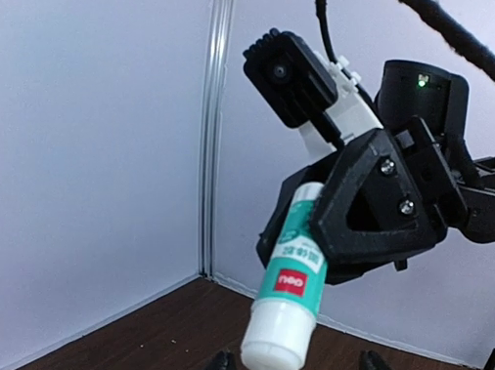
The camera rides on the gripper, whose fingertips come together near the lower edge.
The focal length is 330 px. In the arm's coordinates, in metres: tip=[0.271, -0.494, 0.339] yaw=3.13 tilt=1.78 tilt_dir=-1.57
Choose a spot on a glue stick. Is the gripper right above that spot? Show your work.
Glue stick: pixel (284, 309)
Spot straight below the gripper: (297, 365)
Offset right in the picture ≈ -0.005 m
Offset up in the picture ≈ -0.002 m
Picture right, in the arm's axes = (cos(yaw), sin(yaw)) = (cos(3.13), sin(3.13)) = (-1.000, 0.012)
Picture up, in the arm's axes = (-sin(yaw), cos(yaw)) = (-0.012, -1.000)
Move = offset right × picture right + offset up × picture up = -0.005 × (-1.000, 0.012) + (-0.002) × (-0.012, -1.000) = (0.005, 0.002) m
New position = tip + move = (0.271, -0.494) + (0.005, 0.002) = (0.276, -0.492) m
Distance to move = √(0.005² + 0.002²) = 0.005 m
Lined up (within 0.02 m)? 0.005 < 0.02, so yes
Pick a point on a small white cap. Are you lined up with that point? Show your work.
Small white cap: pixel (280, 329)
Spot straight below the gripper: (297, 365)
Offset right in the picture ≈ -0.006 m
Offset up in the picture ≈ -0.008 m (as if seen from straight overhead; perspective puts the point's pixel above the landing spot)
Picture right, in the arm's axes = (cos(yaw), sin(yaw)) = (cos(3.13), sin(3.13)) = (-1.000, 0.012)
Picture up, in the arm's axes = (-sin(yaw), cos(yaw)) = (-0.012, -1.000)
Move = offset right × picture right + offset up × picture up = -0.006 × (-1.000, 0.012) + (-0.008) × (-0.012, -1.000) = (0.006, 0.008) m
New position = tip + move = (0.271, -0.494) + (0.006, 0.008) = (0.277, -0.486) m
Distance to move = √(0.006² + 0.008²) = 0.010 m
Lined up (within 0.02 m)? 0.010 < 0.02, so yes
